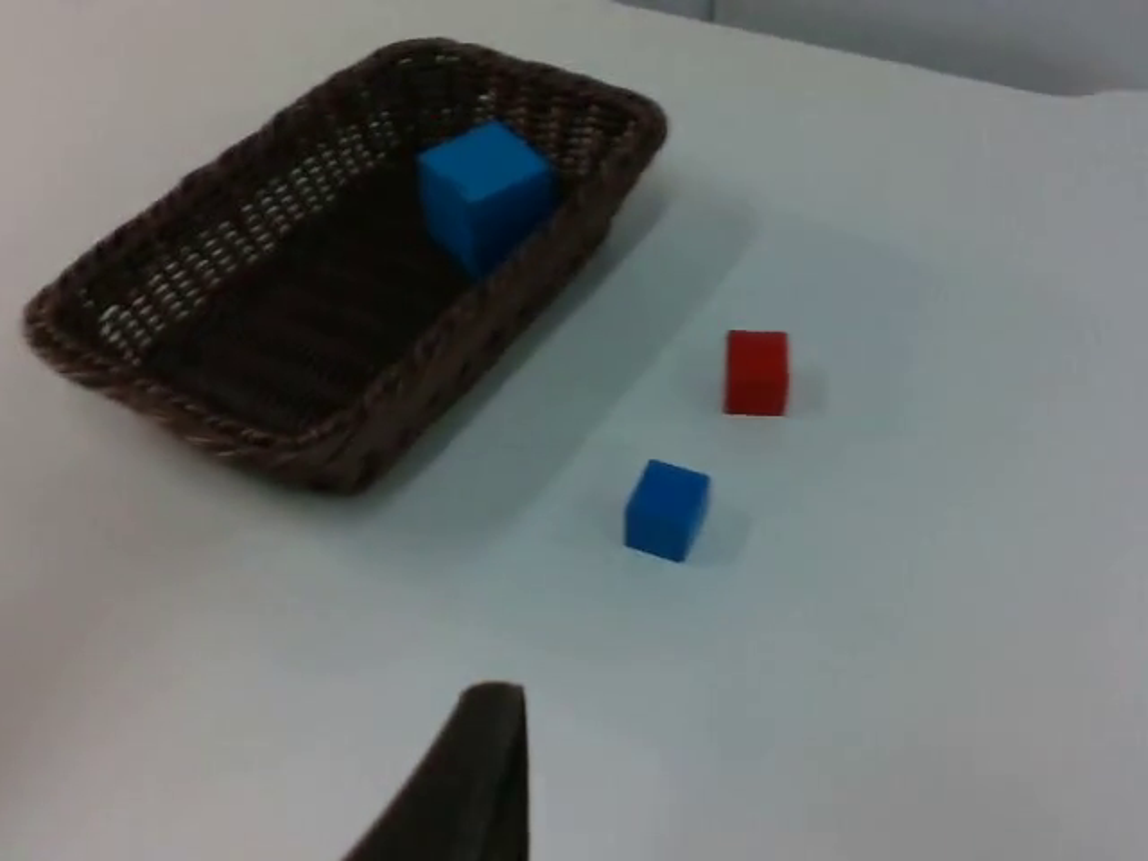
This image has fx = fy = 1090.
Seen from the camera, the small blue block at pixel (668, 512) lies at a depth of 18 inches.
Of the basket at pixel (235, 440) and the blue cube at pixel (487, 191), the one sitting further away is the blue cube.
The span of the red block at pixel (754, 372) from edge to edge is 1 inch.
